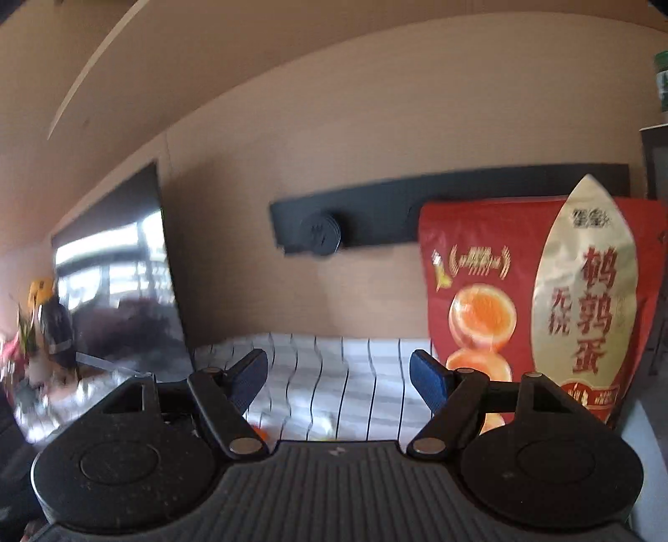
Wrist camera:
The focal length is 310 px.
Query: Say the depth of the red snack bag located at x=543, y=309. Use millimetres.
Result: 248 mm.
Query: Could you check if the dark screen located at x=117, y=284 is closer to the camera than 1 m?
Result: Yes.
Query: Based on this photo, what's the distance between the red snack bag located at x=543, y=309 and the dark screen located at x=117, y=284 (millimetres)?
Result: 720 mm.
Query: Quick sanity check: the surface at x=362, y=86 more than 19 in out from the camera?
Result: No.
